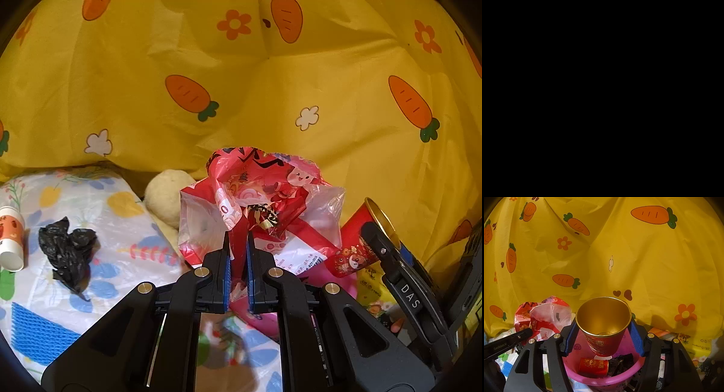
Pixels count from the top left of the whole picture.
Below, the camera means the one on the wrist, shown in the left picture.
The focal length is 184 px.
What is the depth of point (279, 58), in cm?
40.7
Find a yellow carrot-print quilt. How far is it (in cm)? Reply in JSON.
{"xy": [241, 91], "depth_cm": 46.4}
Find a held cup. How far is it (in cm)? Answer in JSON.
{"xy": [355, 243], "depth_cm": 16.1}
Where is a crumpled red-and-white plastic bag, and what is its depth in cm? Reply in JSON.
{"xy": [258, 205], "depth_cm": 11.8}
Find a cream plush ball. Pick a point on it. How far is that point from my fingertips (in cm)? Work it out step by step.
Where the fingertips would meet: at (238, 239), depth ≈ 13.1 cm
Cream plush ball: at (167, 196), depth ≈ 38.1 cm
Ahead = object depth - fingertip depth = 38.1 - 13.1 = 25.0 cm
Right of the fingertips ≈ -15.6 cm
Down from the fingertips ≈ -2.7 cm
Distance = √(ahead² + right² + down²) = √(25.0² + (-15.6)² + (-2.7)²) = 29.6 cm
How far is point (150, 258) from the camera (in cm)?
24.9
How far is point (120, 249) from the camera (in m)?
0.237
